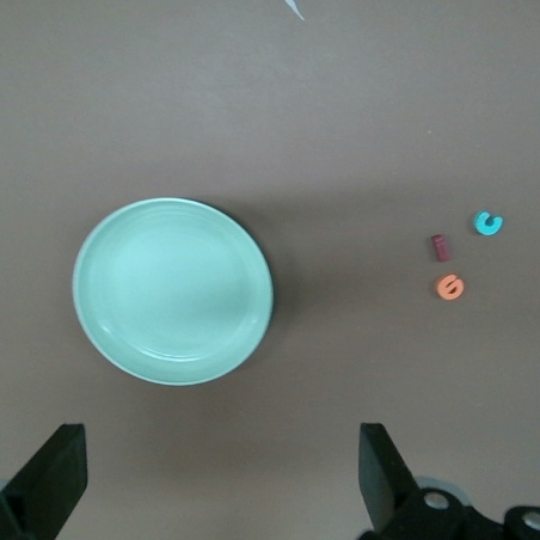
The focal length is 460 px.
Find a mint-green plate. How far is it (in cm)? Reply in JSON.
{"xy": [173, 289], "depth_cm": 48.0}
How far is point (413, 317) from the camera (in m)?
0.490
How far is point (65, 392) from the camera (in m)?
0.519
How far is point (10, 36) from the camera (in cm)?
42.5
